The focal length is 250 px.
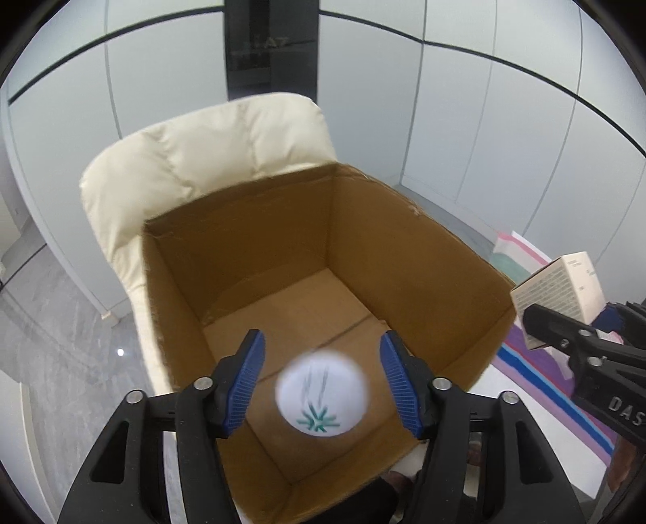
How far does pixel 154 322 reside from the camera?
0.145m

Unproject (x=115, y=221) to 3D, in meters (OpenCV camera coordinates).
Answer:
(-0.316, -0.079, 0.278)

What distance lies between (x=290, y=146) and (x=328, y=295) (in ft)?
0.998

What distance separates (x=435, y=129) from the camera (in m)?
1.183

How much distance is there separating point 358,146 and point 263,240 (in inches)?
41.06

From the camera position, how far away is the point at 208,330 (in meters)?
0.369

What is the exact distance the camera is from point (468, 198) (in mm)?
1242

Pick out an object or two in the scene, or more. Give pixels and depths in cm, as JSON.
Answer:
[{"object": "blurred white ball", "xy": [322, 392], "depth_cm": 10.2}, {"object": "cardboard box", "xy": [424, 258], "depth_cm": 27.6}]

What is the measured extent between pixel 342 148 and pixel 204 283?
1.025 meters

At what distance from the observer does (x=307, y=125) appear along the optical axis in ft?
1.465

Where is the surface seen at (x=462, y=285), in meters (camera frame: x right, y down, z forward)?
(0.155, 0.014, 0.240)

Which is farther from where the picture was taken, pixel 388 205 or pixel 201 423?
pixel 388 205

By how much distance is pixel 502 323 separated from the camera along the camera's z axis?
0.625ft

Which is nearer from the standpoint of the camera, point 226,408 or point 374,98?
point 226,408

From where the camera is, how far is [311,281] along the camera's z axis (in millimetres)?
454

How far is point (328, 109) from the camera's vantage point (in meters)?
0.899

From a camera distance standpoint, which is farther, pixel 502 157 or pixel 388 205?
pixel 502 157

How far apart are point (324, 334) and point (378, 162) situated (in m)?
1.257
